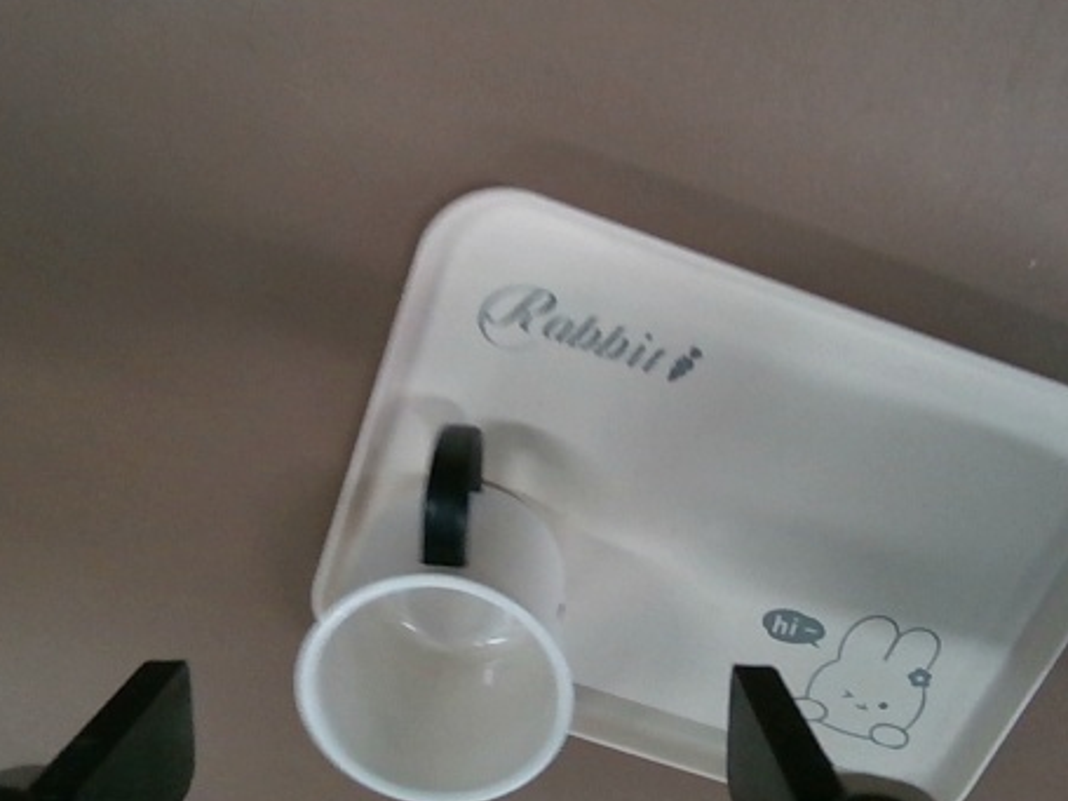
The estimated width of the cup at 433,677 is 0.085 m.
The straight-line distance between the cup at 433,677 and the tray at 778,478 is 0.165 m.
